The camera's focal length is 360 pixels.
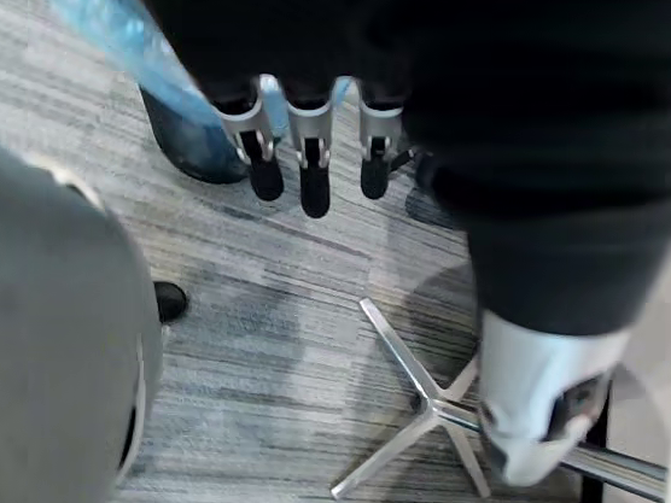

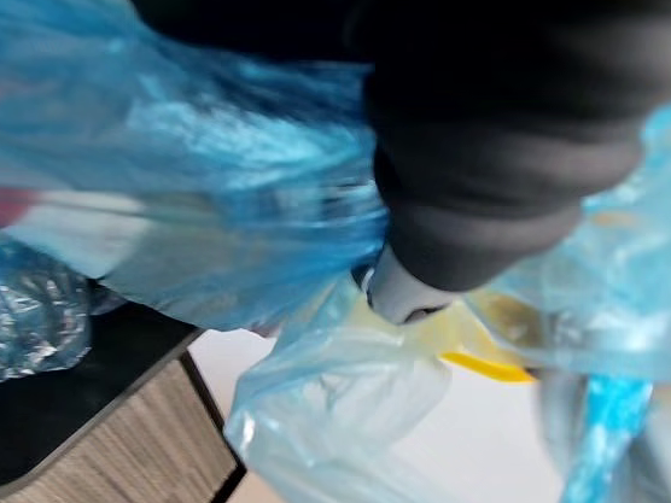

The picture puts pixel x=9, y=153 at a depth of 11.1 centimeters.
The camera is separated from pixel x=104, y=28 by 8.8 centimeters.
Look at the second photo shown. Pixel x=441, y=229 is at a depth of 7.0 centimeters.
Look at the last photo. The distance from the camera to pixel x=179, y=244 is 11.5 centimeters.
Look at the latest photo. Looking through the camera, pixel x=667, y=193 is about 13.8 centimeters away.
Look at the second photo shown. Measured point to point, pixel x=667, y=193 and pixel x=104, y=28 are 19.0 centimeters apart.
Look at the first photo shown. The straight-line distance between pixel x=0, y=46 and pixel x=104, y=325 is 56.7 centimeters.
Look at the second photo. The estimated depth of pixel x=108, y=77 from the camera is 9.6 centimeters.
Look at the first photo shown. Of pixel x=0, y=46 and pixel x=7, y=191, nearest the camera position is pixel x=7, y=191.
